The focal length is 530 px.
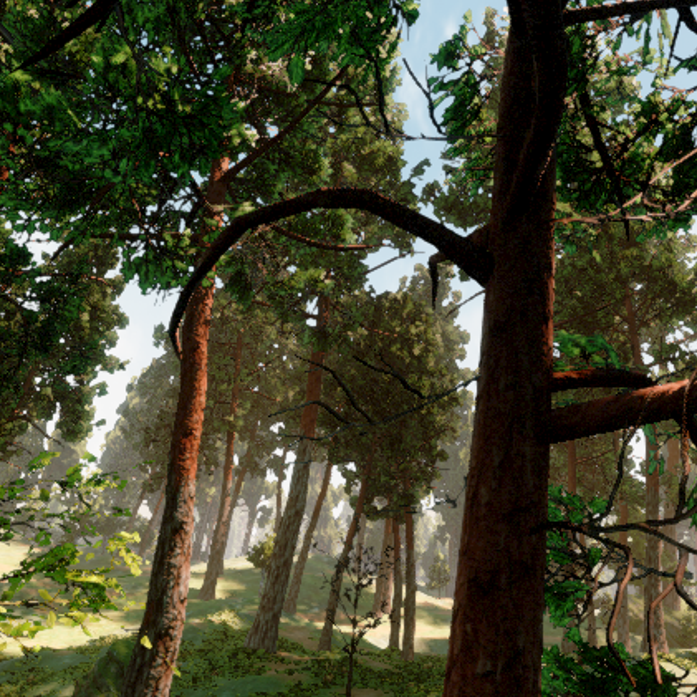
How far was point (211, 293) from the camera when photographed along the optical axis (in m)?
13.8

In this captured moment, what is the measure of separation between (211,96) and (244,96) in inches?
669

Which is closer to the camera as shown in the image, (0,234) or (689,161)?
(689,161)

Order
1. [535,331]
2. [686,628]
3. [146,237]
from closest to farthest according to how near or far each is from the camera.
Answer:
[535,331] < [146,237] < [686,628]

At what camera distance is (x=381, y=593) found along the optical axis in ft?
169

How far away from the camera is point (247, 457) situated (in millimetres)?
61797

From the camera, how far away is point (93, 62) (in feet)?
28.5

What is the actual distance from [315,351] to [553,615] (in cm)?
2485

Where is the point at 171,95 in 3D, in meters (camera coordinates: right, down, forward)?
(-3.81, -5.40, 11.25)

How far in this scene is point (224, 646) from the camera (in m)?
29.0

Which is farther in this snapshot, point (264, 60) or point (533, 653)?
point (264, 60)

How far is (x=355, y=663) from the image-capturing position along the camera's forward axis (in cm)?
2313

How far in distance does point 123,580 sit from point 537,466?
60513 mm

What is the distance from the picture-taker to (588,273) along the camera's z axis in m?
33.8

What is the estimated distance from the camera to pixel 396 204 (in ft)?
11.1

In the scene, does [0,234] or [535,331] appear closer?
[535,331]

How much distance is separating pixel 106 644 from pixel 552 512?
35.4 m

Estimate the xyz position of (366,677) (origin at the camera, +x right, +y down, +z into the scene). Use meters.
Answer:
(0.69, 13.53, 21.47)

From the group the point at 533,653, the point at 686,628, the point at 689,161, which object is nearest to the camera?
the point at 533,653

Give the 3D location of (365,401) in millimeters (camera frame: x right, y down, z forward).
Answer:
(985, 3512, 34703)

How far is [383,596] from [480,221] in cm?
4009

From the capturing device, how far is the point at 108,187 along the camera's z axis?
10.4m

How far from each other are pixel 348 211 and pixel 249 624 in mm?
27855
